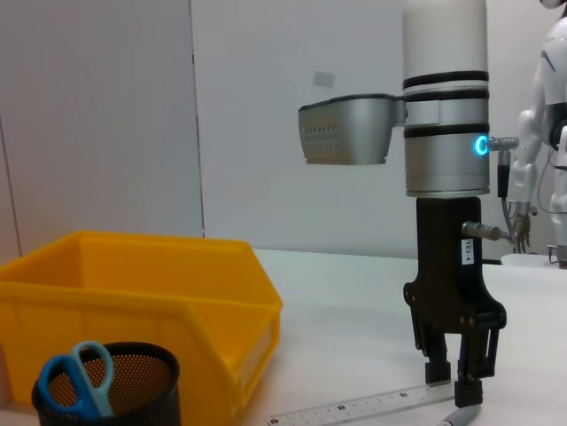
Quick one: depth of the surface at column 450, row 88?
Estimated at 35.3 centimetres.
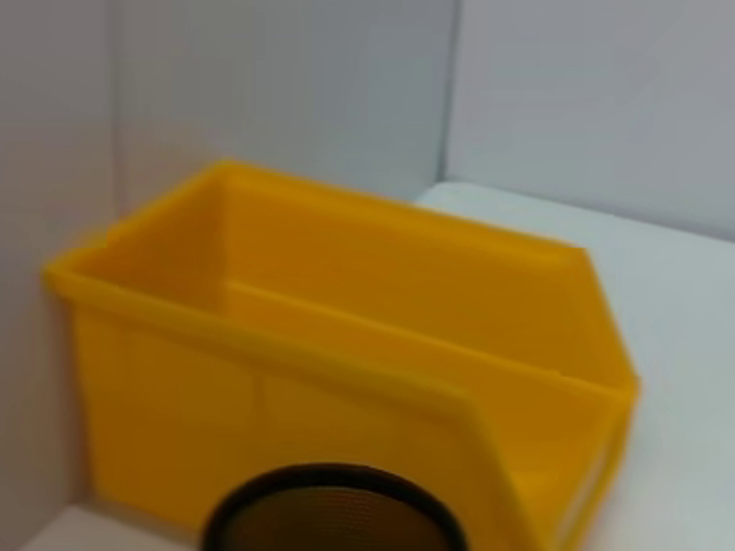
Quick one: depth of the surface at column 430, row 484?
Estimated at 43.9 centimetres.
